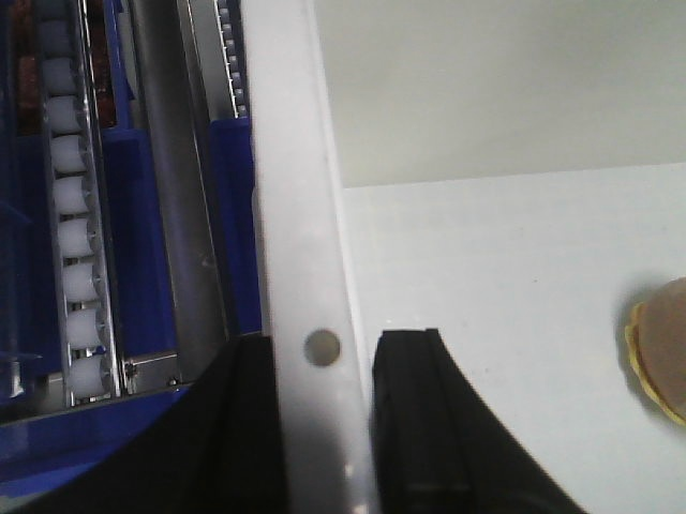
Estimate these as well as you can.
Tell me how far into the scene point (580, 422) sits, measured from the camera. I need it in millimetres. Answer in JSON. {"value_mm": 309}
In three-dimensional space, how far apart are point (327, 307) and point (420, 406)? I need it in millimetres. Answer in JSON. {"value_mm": 21}
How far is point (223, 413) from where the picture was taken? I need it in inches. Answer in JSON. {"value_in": 3.2}
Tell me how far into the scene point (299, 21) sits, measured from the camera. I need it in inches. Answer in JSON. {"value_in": 4.1}
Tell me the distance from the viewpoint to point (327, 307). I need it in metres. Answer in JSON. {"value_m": 0.083}
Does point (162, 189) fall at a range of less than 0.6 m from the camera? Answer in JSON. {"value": true}
